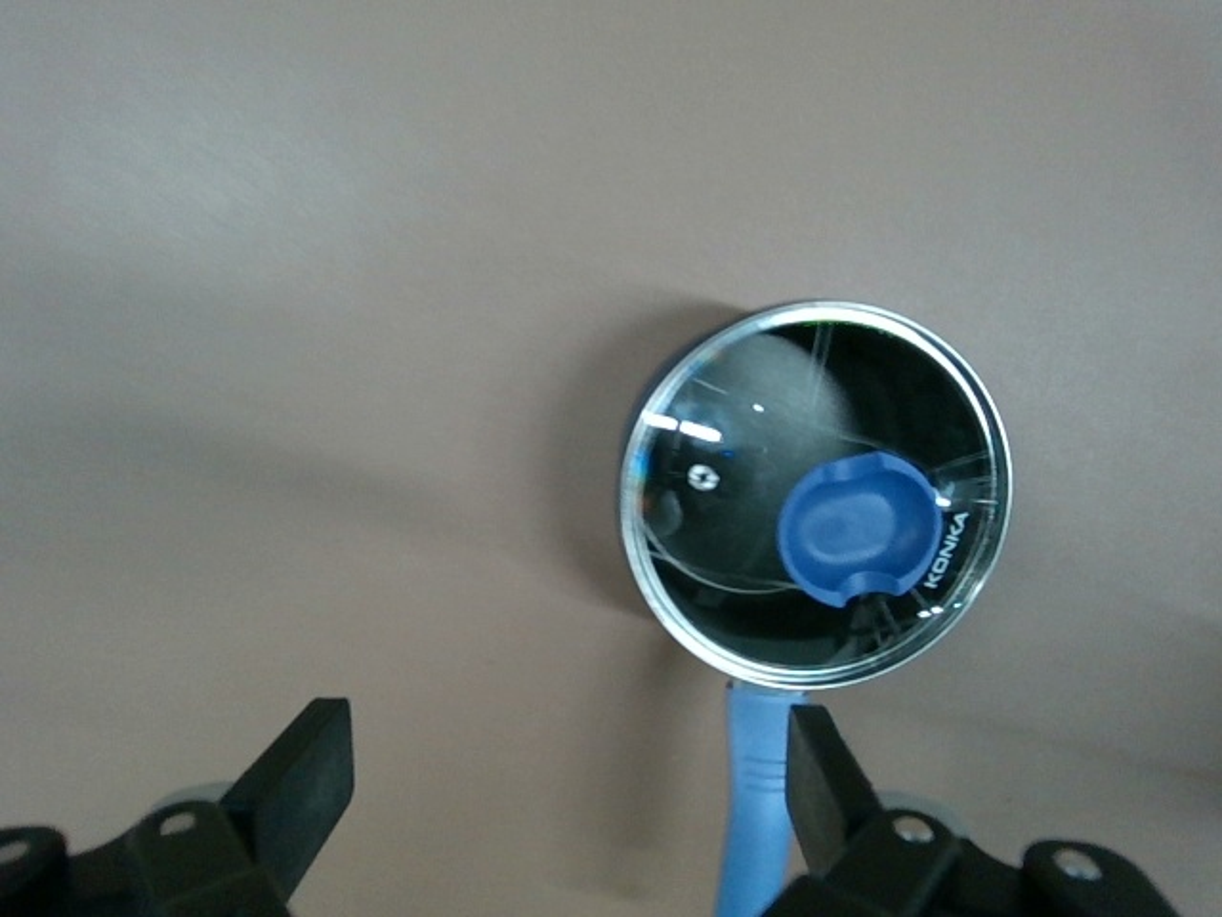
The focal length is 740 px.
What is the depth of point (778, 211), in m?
0.381
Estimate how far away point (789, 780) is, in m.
0.148
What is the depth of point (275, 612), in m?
0.399
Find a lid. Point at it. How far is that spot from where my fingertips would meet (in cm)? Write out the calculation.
Where the fingertips would meet: at (570, 746), depth: about 16.4 cm
Lid: at (816, 476), depth: about 26.7 cm
Forward = object depth - fingertip depth = 26.7 - 16.4 = 10.3 cm
Right of the fingertips: about 8.2 cm
Down from the fingertips: about -5.9 cm
Distance = sqrt(forward^2 + right^2 + down^2) = sqrt(10.3^2 + 8.2^2 + (-5.9)^2) = 14.4 cm
